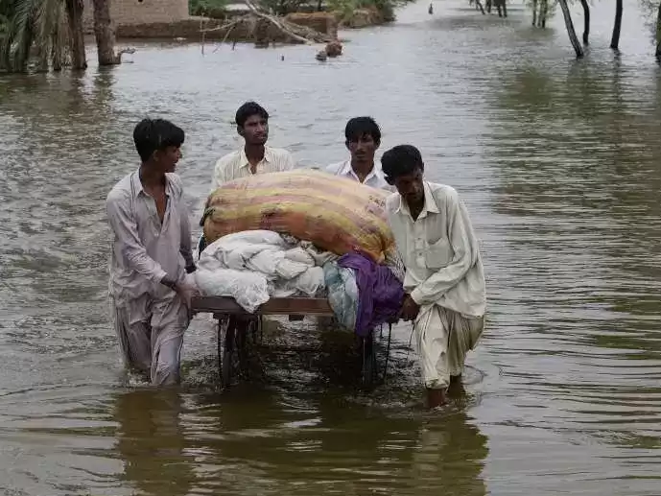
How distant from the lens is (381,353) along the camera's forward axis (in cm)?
694

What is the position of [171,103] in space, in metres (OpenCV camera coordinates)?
(-3.23, -2.94, 24.06)

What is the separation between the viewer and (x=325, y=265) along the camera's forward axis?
5750 mm

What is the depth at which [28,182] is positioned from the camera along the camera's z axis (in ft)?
46.0

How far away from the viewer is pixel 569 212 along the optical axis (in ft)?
36.9

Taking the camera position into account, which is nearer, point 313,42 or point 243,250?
point 243,250

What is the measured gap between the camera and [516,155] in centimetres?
1520

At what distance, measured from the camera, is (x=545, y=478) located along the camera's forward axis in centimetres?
504

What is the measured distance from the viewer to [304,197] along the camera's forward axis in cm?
593

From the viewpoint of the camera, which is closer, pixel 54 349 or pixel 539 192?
pixel 54 349

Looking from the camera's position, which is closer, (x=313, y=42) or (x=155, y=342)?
(x=155, y=342)

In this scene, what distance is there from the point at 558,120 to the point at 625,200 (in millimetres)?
7658

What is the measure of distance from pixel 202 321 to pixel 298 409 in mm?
2021

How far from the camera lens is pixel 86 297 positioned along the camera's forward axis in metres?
8.66

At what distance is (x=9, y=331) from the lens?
25.5ft

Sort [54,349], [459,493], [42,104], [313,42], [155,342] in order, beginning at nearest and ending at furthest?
[459,493] < [155,342] < [54,349] < [42,104] < [313,42]

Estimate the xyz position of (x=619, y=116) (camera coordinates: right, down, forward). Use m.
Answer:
(4.78, -2.17, 19.62)

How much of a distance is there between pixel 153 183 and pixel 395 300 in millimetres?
1313

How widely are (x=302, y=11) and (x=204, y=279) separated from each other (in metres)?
58.6

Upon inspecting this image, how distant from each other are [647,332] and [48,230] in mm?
6057

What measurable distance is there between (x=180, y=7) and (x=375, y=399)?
46.3 meters

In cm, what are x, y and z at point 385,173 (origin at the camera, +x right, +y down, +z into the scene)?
(25, -35, 549)

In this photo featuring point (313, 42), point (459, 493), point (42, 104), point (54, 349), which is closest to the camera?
point (459, 493)
